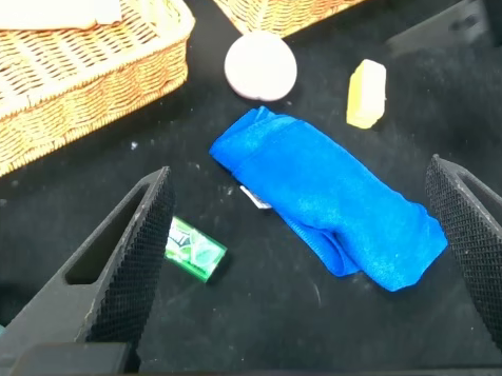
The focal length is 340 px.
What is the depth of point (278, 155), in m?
0.286
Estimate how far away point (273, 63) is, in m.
0.331
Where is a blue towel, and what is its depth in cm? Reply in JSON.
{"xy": [369, 232], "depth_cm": 26.1}
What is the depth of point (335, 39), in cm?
41.1
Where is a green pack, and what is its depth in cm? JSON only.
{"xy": [193, 250], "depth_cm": 25.7}
